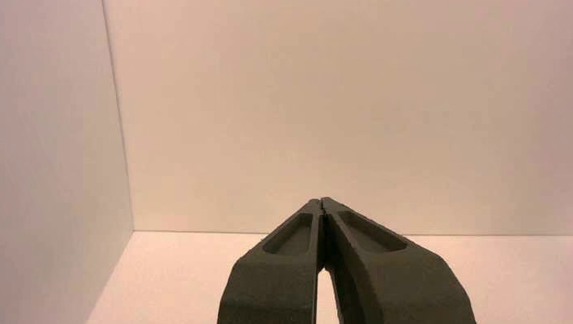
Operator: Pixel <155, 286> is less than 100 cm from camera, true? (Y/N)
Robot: Y.
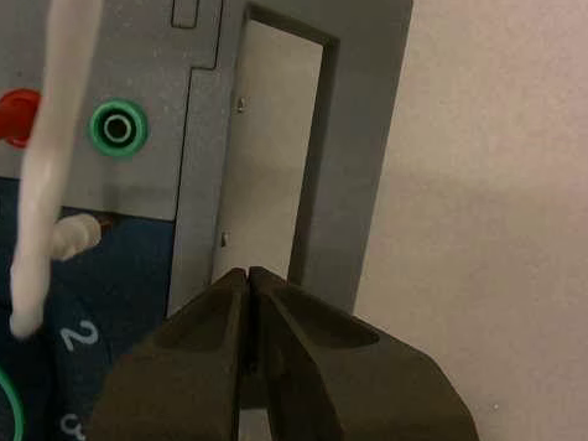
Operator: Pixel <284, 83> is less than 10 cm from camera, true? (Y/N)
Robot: N.
